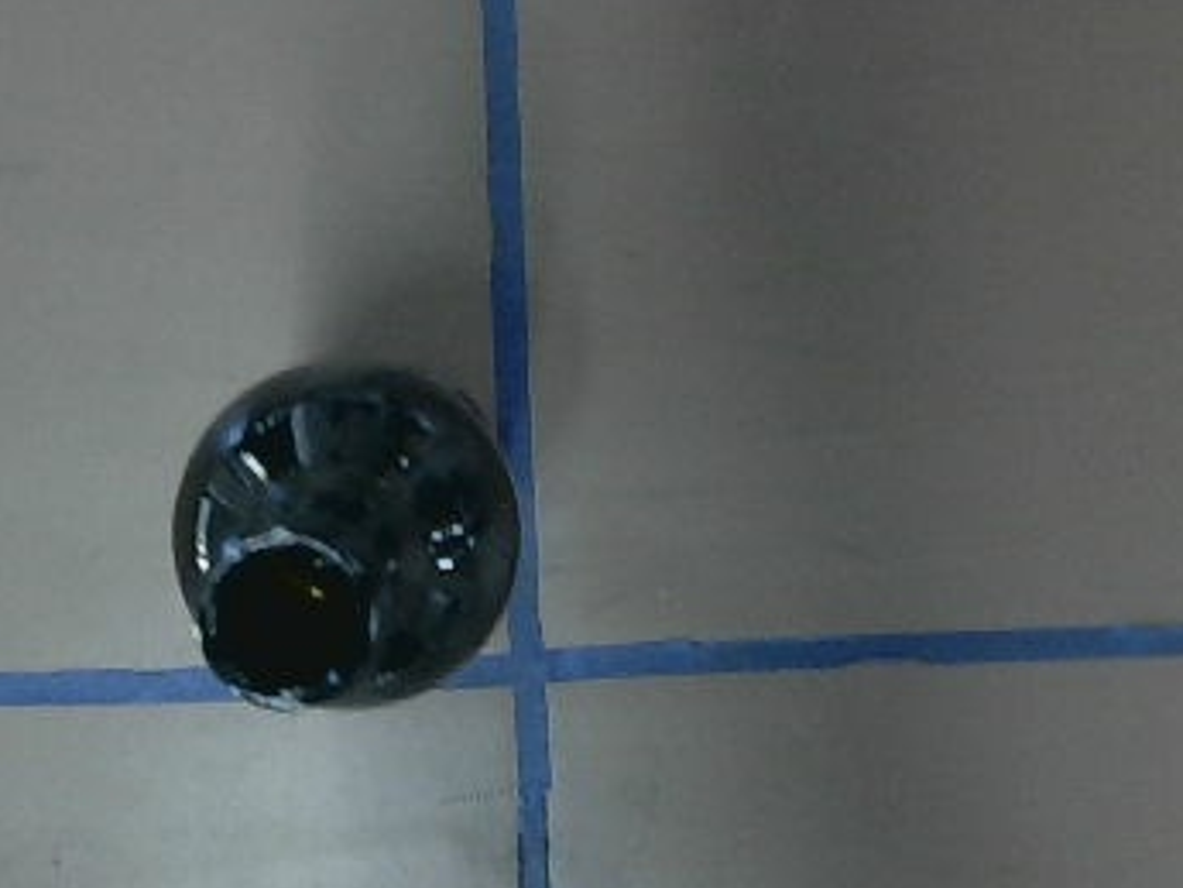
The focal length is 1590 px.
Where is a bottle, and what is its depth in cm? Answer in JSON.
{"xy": [348, 509], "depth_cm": 26.8}
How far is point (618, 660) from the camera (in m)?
0.47
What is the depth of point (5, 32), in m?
0.46
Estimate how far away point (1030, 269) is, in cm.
46.2
